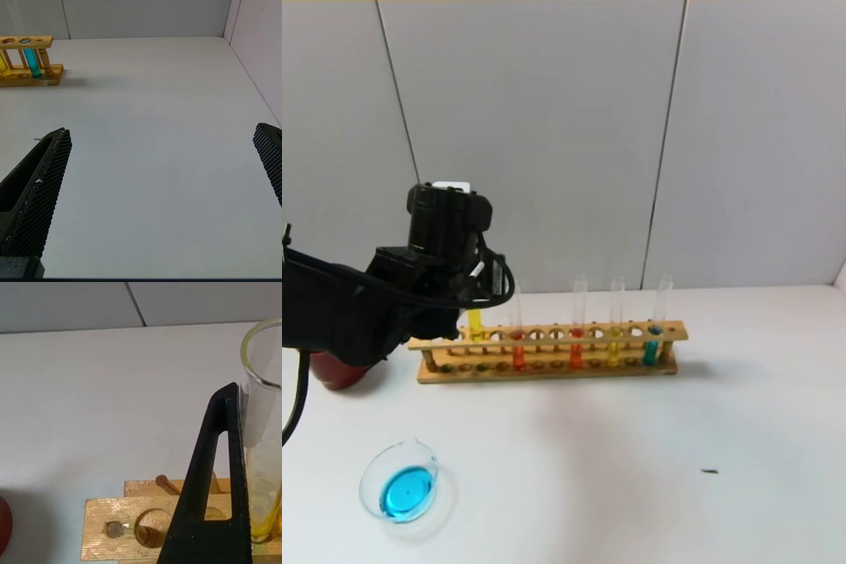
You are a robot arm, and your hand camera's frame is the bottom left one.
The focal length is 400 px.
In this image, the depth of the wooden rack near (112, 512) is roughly 24 centimeters.
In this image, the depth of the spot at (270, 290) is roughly 33 centimeters.
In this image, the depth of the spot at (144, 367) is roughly 38 centimeters.
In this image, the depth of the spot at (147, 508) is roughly 24 centimeters.
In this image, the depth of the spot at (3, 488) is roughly 37 centimeters.
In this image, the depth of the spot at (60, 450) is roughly 37 centimeters.
